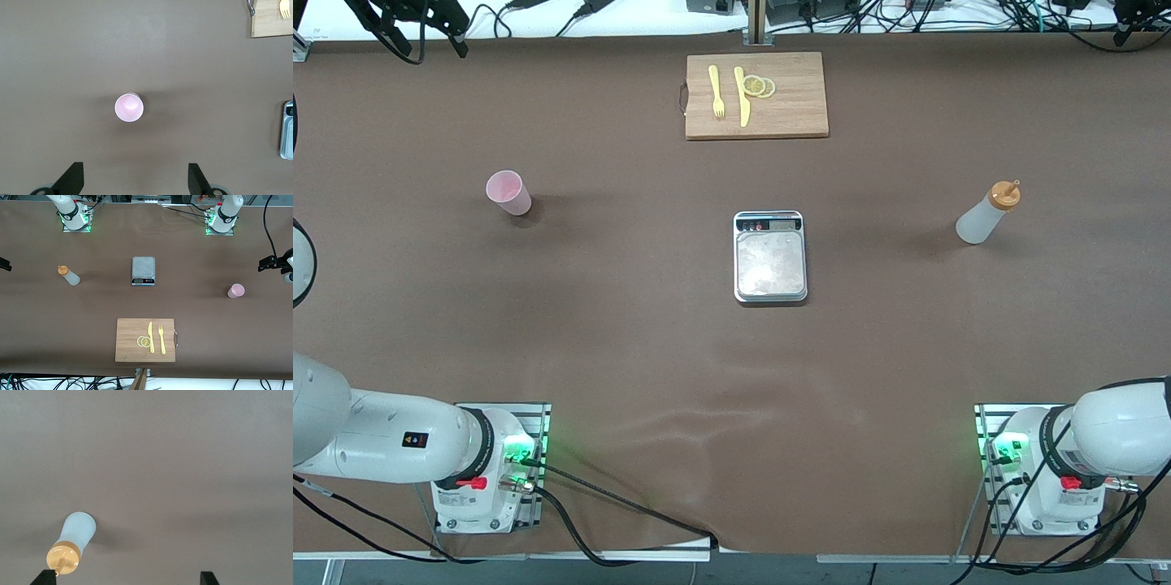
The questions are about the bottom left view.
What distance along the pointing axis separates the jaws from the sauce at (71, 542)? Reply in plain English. 252 millimeters in the pointing direction.
